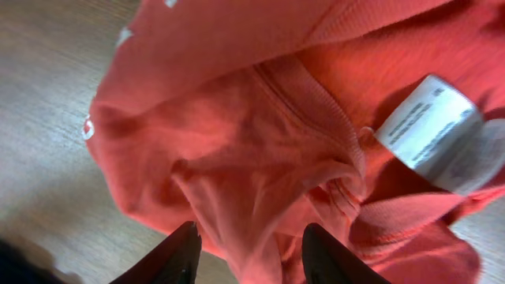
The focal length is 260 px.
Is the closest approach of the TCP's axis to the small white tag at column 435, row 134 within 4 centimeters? No.
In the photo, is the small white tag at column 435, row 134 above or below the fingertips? Above.
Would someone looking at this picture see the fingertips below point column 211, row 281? No.
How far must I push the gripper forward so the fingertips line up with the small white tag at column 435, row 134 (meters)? 0.027
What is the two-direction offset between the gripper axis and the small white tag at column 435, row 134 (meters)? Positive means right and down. 0.078, -0.029
